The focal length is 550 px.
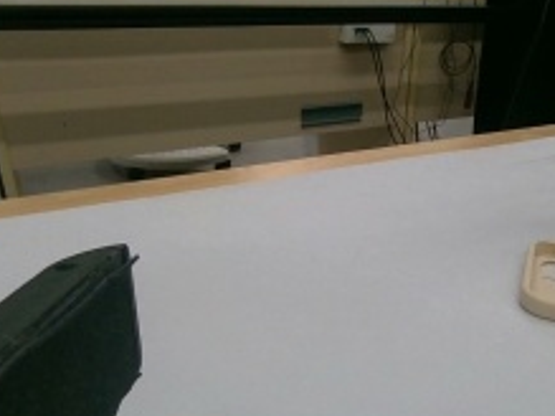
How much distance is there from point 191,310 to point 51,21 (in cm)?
90.8

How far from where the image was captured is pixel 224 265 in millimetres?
357

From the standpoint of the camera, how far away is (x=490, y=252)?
366 mm

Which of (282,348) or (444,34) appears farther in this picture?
(444,34)

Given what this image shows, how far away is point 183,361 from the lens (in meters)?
0.27

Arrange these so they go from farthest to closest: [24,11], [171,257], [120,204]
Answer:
[24,11]
[120,204]
[171,257]

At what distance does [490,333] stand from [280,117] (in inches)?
55.61

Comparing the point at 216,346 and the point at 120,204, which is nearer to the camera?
the point at 216,346

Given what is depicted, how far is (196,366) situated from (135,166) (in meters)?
2.01

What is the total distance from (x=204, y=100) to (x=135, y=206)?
114.4 centimetres

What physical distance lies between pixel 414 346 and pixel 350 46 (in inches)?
58.36

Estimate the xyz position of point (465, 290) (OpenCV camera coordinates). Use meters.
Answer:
(0.114, 0.050, 0.321)

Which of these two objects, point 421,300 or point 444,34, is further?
point 444,34

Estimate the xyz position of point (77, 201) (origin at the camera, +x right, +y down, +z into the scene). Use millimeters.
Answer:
(-173, -5, 503)

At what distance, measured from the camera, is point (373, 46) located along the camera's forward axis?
1.67 metres

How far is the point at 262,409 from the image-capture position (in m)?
0.24

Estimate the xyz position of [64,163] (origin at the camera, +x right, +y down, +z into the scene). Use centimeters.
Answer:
(-54.1, -11.2, 148.4)

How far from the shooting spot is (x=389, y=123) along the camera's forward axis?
1.79 metres

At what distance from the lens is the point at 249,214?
42.9 cm

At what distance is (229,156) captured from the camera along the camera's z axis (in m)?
2.24

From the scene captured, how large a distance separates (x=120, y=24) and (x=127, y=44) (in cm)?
33.0

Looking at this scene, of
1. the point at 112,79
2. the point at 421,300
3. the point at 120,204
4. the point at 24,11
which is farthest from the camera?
the point at 112,79

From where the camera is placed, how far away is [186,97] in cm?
152.8
